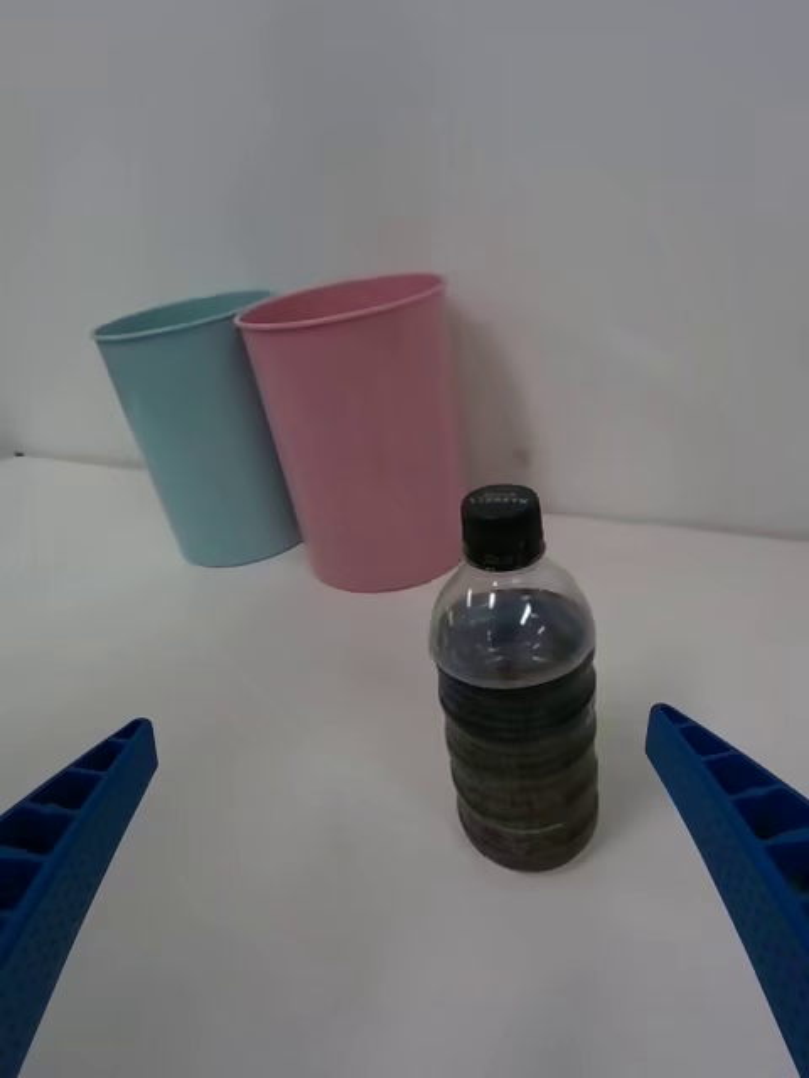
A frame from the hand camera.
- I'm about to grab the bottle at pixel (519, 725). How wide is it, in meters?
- ~0.065 m
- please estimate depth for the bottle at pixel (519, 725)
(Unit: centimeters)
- ~26.3 cm
